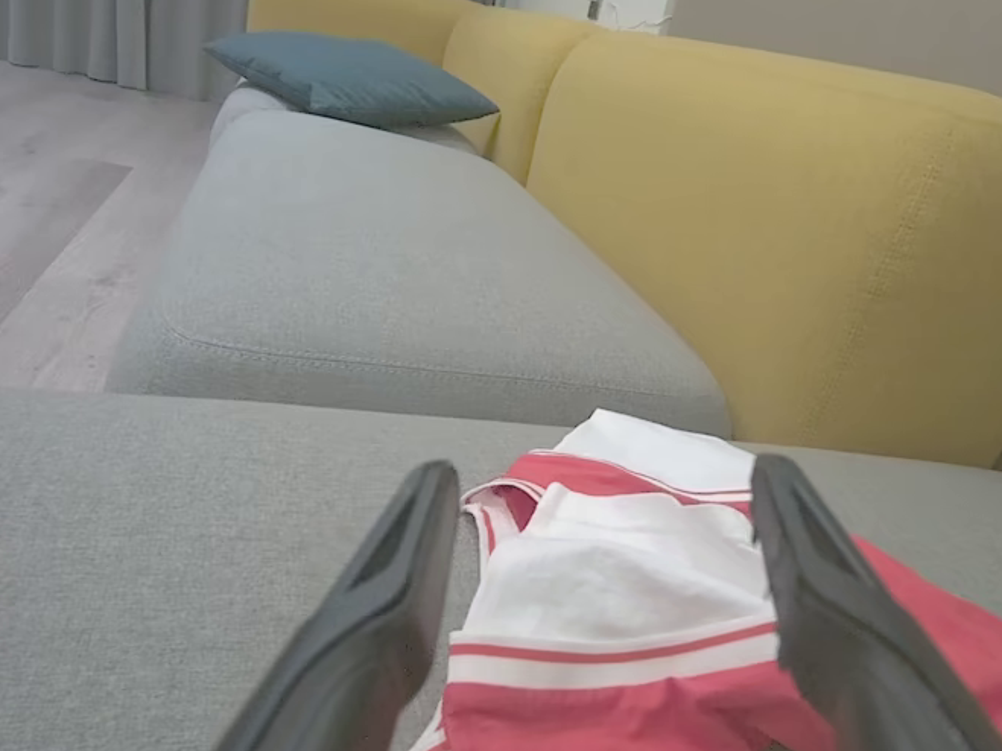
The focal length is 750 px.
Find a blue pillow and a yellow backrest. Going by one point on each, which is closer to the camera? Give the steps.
Blue pillow: at (365, 82), depth ≈ 155.7 cm
Yellow backrest: at (852, 219), depth ≈ 70.8 cm
Comparison: 70.8 < 155.7
Closer: yellow backrest
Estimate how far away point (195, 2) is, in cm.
306.7
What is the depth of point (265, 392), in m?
0.571
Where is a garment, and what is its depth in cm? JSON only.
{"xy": [616, 683], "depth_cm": 26.4}
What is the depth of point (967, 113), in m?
0.673
